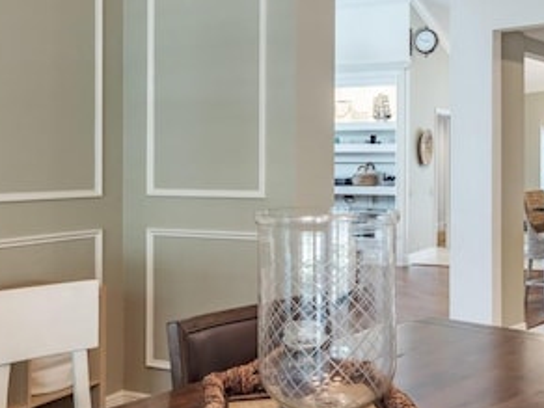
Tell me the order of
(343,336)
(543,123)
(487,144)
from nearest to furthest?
(343,336)
(487,144)
(543,123)

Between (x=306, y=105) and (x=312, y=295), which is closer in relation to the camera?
(x=312, y=295)

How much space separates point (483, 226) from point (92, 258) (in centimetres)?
261

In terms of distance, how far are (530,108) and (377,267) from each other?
1293 centimetres

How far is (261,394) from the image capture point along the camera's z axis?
129 centimetres

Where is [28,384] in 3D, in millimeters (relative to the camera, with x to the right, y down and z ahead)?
(-662, 497, 2035)

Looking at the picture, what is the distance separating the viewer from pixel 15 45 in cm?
283

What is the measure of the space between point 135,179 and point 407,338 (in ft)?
5.91

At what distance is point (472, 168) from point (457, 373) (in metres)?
3.28

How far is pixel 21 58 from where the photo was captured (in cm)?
285

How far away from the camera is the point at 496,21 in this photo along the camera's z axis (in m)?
4.45

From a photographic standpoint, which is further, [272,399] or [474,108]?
[474,108]

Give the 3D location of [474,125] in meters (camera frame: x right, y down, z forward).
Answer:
(1.38, -0.53, 4.55)

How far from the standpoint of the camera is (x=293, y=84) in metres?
2.88

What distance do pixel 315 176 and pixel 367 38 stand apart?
21.9 feet

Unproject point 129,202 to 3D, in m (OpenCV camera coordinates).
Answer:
(-0.64, -0.01, 3.29)

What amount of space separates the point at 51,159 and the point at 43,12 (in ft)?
1.97

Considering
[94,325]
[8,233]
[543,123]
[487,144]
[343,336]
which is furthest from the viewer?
[543,123]

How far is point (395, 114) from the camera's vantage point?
29.9 ft

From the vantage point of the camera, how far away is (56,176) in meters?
3.01

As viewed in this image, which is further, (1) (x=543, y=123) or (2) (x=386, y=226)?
(1) (x=543, y=123)

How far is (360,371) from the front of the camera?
106cm

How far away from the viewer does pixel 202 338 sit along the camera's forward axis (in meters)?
1.56
